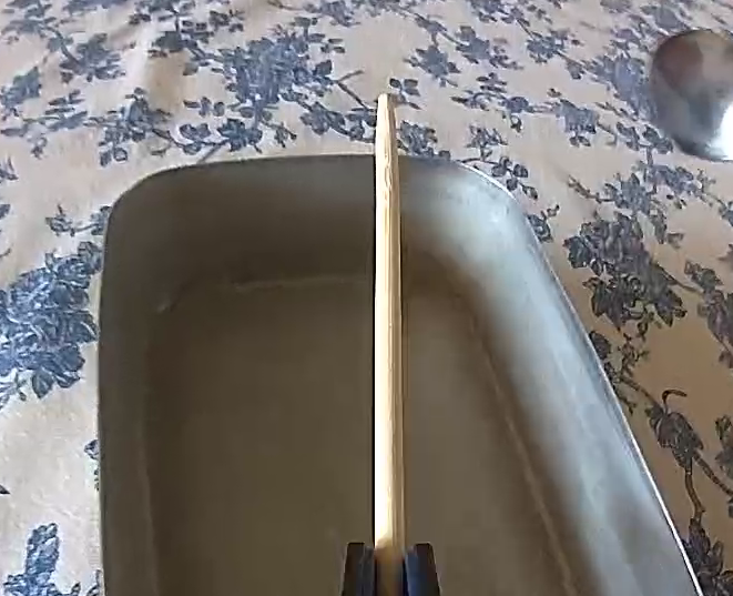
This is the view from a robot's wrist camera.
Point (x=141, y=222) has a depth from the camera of 19.2 cm.
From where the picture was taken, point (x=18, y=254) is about 24.1 cm away.
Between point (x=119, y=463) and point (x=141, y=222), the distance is 7.4 cm.
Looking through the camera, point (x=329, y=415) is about 20.7 cm away.
